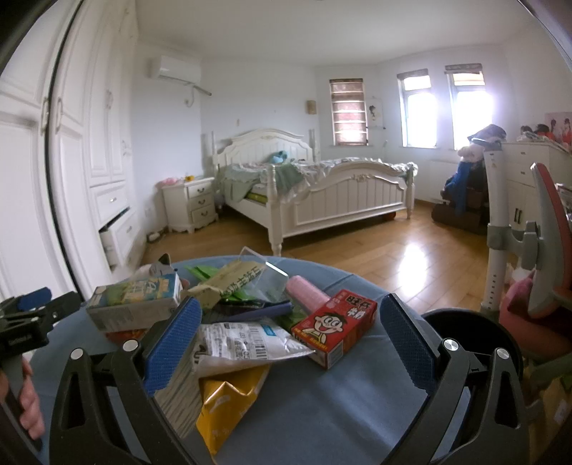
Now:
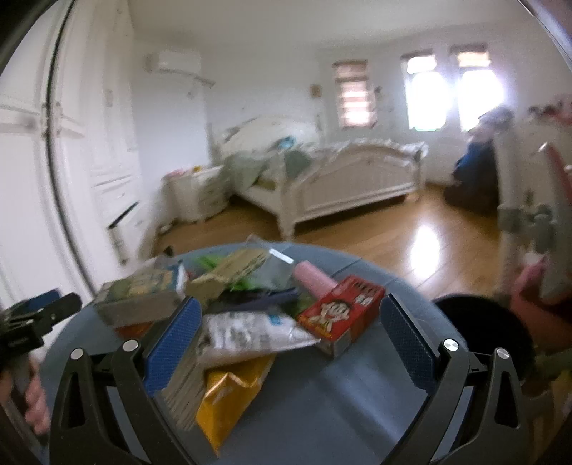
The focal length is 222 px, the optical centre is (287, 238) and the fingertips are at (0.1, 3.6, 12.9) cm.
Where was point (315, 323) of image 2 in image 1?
[309, 335]
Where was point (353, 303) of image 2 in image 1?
[345, 316]
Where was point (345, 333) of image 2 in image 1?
[338, 345]
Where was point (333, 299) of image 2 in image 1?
[326, 312]
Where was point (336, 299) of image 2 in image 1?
[329, 312]
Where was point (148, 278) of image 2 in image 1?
[144, 285]
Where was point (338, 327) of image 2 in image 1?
[332, 339]
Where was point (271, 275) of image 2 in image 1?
[265, 288]
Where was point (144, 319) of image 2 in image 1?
[138, 326]
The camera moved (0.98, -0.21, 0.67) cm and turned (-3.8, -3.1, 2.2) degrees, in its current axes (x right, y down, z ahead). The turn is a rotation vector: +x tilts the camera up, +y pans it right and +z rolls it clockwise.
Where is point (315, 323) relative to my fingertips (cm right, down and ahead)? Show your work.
Same point in image 1: (309, 335)
Lens distortion: small
Corrected for the turn = (309, 335) rotated by (3.8, 3.1, -2.2) degrees = (324, 317)
Parallax in x = 324 − 315 = 9 px, too small to triangulate
Depth ≈ 18.4 cm
Right of the camera ≈ 2.4 cm
Down from the camera ≈ 7.5 cm
Offset = (right, down, depth) − fingertips = (2.4, 7.5, 18.4) − (0.1, 3.6, 12.9) = (2.3, 3.9, 5.5) cm
Would the fingertips close on that exact spot? no
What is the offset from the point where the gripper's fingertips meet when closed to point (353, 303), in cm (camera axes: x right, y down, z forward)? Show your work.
Same point in image 1: (345, 316)
Lens distortion: small
Corrected for the turn = (345, 316) rotated by (3.8, 3.1, -2.2) degrees = (359, 298)
Parallax in x = 359 − 353 = 6 px, too small to triangulate
Depth ≈ 20.0 cm
Right of the camera ≈ 6.2 cm
Down from the camera ≈ 6.3 cm
Offset = (right, down, depth) − fingertips = (6.2, 6.3, 20.0) − (0.1, 3.6, 12.9) = (6.1, 2.7, 7.1) cm
Would the fingertips close on that exact spot? no
